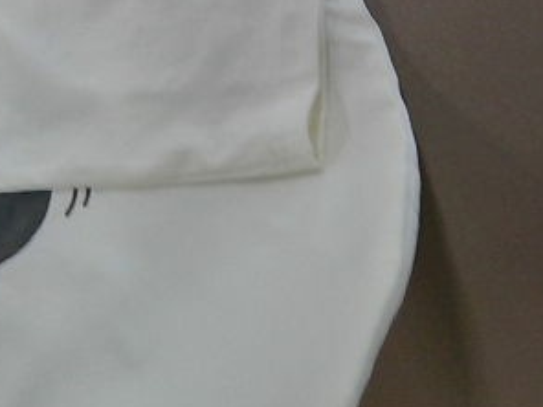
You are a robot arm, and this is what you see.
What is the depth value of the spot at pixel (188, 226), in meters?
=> roughly 0.349 m
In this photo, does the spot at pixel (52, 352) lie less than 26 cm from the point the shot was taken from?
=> no
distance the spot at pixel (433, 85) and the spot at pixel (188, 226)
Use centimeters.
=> roughly 11.5 cm
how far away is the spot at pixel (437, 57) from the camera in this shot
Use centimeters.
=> roughly 34.1 cm
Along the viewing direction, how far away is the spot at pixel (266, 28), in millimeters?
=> roughly 349 mm
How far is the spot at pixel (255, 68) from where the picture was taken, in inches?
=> roughly 13.6 in
